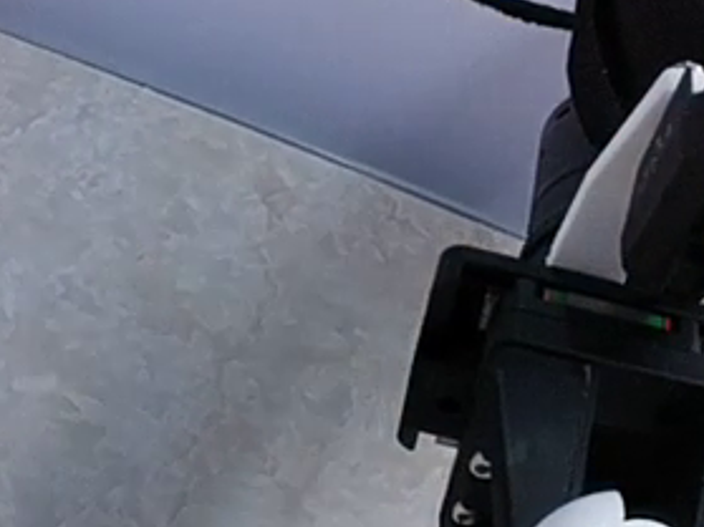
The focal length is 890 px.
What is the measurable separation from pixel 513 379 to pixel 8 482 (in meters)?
0.320

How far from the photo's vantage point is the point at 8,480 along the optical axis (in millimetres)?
408

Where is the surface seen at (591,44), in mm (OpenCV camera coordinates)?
(64, -58, 225)

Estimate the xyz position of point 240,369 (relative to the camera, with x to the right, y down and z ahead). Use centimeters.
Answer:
(-6.3, 6.1, 50.5)

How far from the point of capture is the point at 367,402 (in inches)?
20.18

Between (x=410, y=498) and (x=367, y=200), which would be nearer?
(x=410, y=498)

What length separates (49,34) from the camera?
0.811 m

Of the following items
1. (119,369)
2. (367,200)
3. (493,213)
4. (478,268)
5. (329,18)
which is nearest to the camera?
(478,268)

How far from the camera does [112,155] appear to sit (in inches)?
24.86

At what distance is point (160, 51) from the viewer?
78.3 cm

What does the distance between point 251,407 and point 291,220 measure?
0.177 meters

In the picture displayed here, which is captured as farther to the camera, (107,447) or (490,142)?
(490,142)

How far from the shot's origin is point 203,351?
50.9 cm

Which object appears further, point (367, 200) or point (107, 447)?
point (367, 200)

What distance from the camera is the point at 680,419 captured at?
174mm

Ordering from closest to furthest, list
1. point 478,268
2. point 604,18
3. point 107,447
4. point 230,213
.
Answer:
point 478,268 < point 604,18 < point 107,447 < point 230,213

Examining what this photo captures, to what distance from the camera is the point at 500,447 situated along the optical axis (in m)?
0.166

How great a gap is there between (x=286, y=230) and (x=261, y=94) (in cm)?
21.1

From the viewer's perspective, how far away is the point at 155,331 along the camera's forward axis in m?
0.510

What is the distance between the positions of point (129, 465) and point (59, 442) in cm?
3.9

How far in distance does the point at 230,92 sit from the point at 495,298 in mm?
633

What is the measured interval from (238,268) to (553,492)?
0.428 meters

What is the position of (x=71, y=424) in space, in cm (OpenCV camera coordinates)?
(-14.6, 8.5, 44.5)
